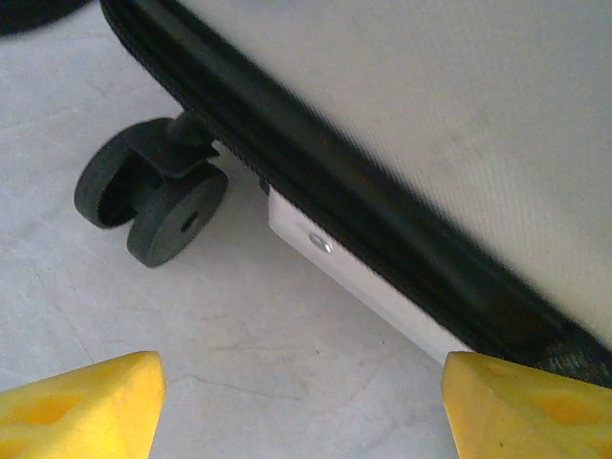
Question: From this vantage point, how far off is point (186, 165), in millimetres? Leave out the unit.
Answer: 151

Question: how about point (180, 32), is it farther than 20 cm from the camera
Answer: no

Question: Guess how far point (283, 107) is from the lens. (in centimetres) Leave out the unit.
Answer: 9

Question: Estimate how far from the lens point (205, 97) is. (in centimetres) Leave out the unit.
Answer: 10

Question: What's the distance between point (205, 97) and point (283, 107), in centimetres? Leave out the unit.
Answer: 2

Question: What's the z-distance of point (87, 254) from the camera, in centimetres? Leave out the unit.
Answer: 20

